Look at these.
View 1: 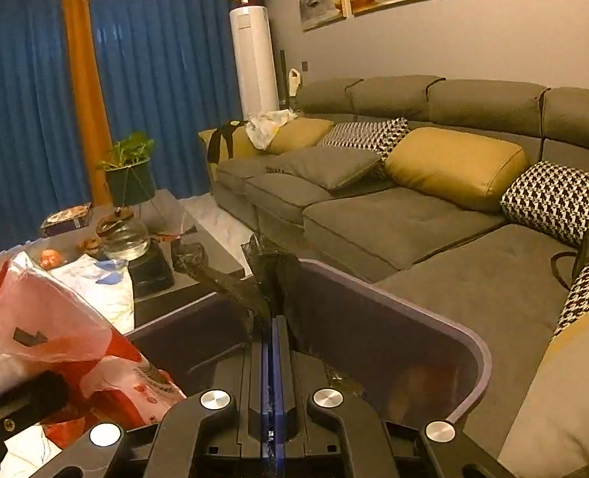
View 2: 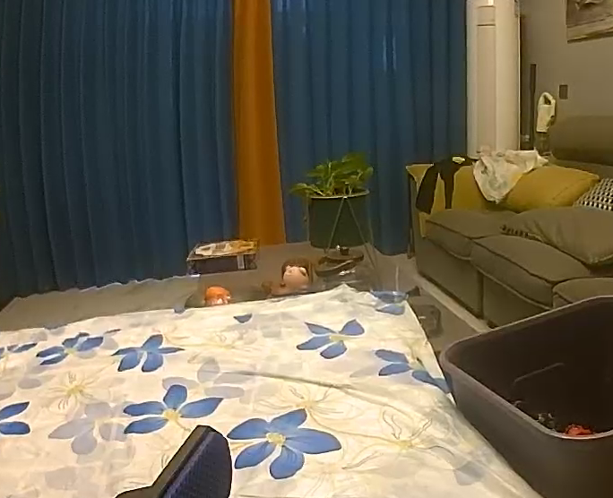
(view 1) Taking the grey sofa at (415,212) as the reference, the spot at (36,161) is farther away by 114 cm.
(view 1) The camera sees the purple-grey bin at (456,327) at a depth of 21 cm.
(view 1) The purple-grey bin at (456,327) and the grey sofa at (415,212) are 119 cm apart.
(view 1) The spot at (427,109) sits 170 cm from the camera.
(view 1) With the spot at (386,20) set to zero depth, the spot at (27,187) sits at 53 cm.
